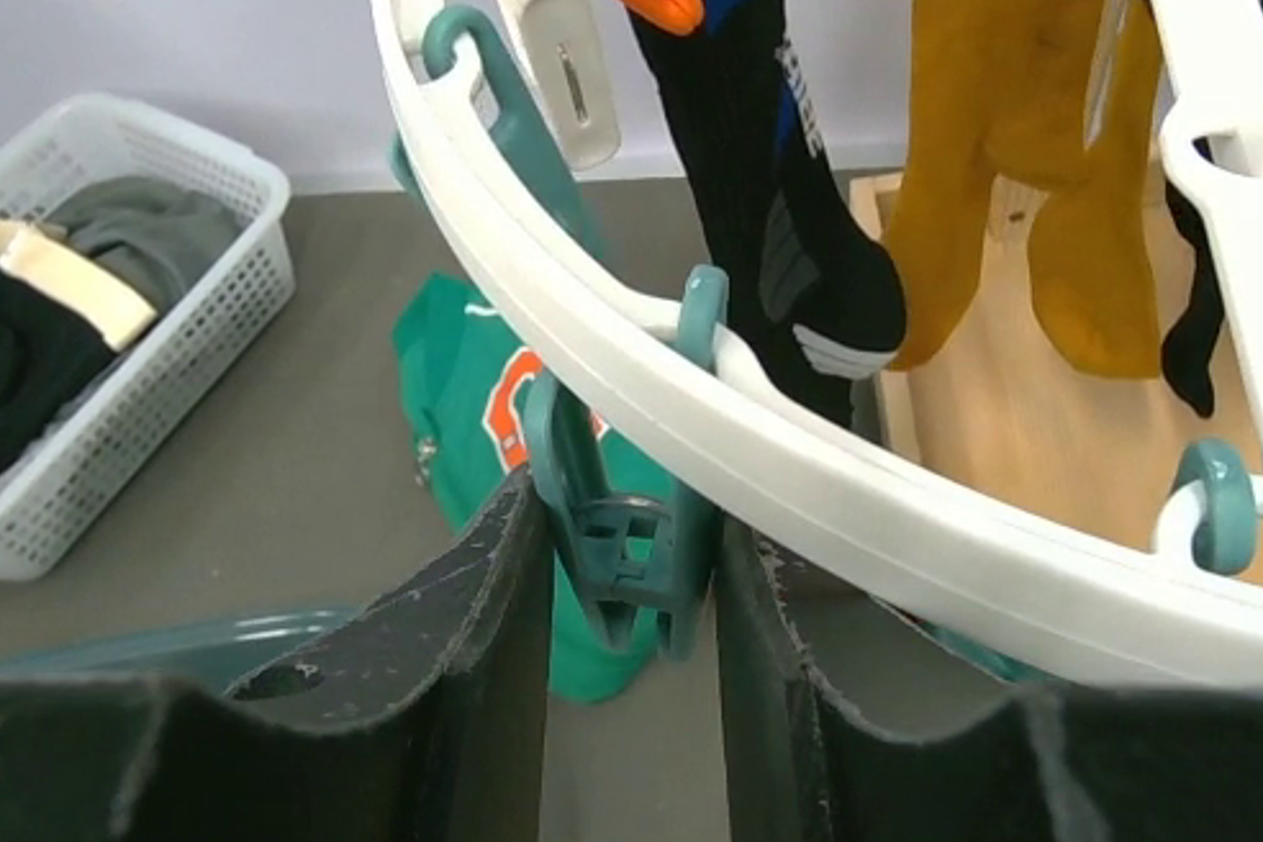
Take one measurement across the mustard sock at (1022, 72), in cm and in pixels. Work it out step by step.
True size ≈ 6.5 cm
Edge pixels: (913, 61), (1084, 79)
Size in the image = √((1084 − 913)² + (79 − 61)²) = 172 px
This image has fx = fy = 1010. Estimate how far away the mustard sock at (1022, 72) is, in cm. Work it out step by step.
Distance from the camera = focal length × true size / size in the image = 1010 × 6.5 / 172 = 38.2 cm
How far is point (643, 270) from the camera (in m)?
0.728
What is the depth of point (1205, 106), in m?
0.169
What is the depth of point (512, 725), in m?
0.090
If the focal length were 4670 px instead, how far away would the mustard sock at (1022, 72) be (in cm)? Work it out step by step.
Distance from the camera = focal length × true size / size in the image = 4670 × 6.5 / 172 = 176.5 cm
